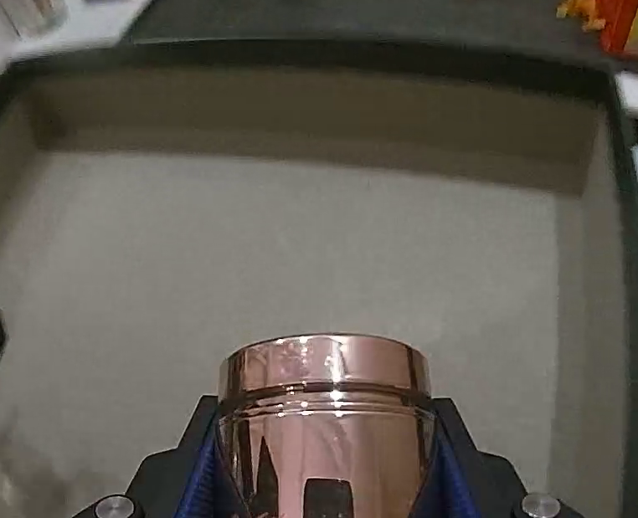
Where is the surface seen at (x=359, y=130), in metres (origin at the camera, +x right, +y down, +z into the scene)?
(0.017, -0.054, 0.211)

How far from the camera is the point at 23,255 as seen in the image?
219 millimetres

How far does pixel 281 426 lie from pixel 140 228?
154 mm

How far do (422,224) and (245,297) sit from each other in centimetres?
7.3

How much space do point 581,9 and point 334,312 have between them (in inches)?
34.10

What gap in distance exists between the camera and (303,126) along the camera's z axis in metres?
0.216

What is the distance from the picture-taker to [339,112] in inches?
8.15

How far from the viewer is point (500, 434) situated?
15.3 cm

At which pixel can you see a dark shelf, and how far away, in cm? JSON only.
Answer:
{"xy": [501, 13], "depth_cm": 76.9}

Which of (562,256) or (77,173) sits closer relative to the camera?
(562,256)

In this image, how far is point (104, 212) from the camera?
223mm

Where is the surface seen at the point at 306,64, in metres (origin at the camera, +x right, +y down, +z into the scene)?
(-0.005, -0.077, 0.193)

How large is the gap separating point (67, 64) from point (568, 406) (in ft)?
0.847

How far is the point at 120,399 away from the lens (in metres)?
0.176

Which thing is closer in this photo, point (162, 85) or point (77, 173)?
point (162, 85)

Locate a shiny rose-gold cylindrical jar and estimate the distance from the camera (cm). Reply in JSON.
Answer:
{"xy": [324, 462], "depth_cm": 8.0}

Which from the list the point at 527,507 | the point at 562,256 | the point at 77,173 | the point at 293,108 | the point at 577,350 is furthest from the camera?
the point at 77,173

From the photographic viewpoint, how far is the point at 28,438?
0.171 metres

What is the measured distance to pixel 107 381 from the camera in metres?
0.180
